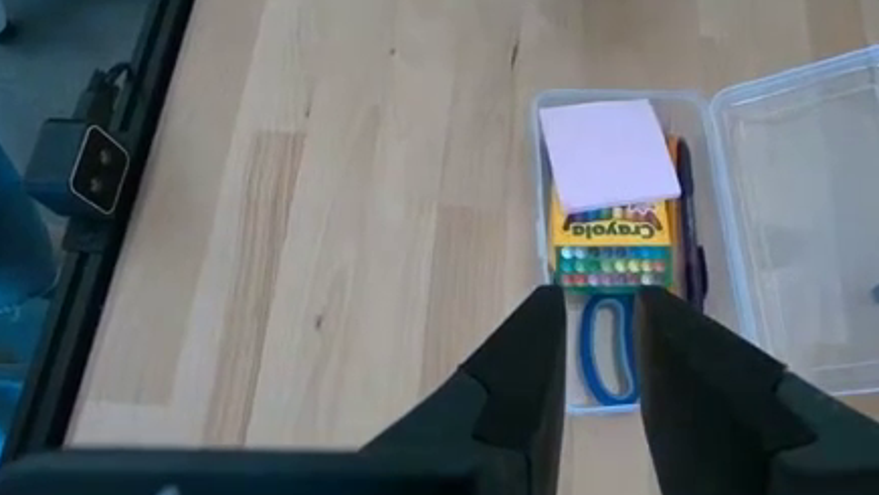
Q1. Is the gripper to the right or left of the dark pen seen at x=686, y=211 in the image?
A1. Left.

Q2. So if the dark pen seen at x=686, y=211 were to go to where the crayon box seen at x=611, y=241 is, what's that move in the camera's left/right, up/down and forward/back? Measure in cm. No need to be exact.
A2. Left by 6 cm / down by 2 cm / back by 6 cm.

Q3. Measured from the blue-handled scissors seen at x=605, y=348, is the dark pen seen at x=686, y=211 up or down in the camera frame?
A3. Up.

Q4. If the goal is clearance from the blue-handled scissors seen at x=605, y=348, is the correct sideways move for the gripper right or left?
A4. Left.

